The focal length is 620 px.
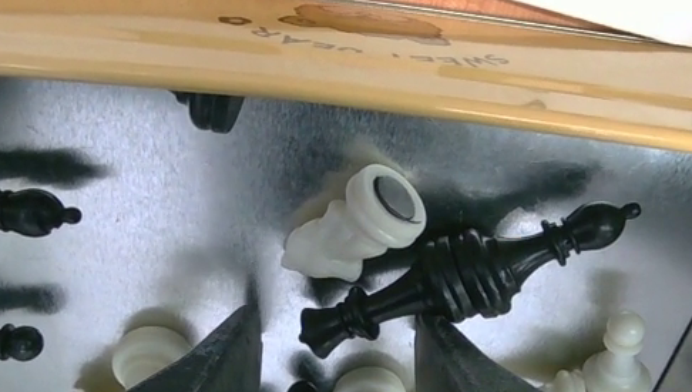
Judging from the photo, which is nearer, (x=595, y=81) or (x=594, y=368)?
(x=595, y=81)

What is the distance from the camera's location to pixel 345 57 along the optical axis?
3.16 inches

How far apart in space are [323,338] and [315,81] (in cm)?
8.6

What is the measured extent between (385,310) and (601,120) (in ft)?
0.25

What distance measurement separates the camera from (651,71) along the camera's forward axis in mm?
100

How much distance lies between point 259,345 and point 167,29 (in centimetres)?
7.4

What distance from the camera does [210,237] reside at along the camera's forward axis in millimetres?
141

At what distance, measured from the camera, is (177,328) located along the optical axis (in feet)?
0.50

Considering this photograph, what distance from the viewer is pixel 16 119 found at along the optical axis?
12.6cm

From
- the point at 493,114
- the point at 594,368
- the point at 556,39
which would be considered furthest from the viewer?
the point at 594,368

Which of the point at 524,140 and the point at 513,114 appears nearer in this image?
the point at 513,114

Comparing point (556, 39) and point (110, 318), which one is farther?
point (110, 318)

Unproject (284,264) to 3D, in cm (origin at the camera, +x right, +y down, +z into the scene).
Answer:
(-1.4, 1.6, 14.0)

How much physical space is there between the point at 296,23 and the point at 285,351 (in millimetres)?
91

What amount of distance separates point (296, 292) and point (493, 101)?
0.09 meters

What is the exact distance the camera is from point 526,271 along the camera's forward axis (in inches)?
5.13

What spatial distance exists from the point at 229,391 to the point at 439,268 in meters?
0.05

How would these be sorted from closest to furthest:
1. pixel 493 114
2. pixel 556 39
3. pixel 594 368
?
pixel 493 114
pixel 556 39
pixel 594 368

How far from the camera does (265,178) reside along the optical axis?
0.439 feet

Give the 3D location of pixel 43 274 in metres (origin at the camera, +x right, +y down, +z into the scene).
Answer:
(-0.072, 0.019, 0.144)

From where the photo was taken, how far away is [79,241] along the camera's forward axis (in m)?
0.14

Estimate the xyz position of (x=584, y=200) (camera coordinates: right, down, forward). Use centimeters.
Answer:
(5.2, 0.1, 13.6)

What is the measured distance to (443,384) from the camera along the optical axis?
102 mm
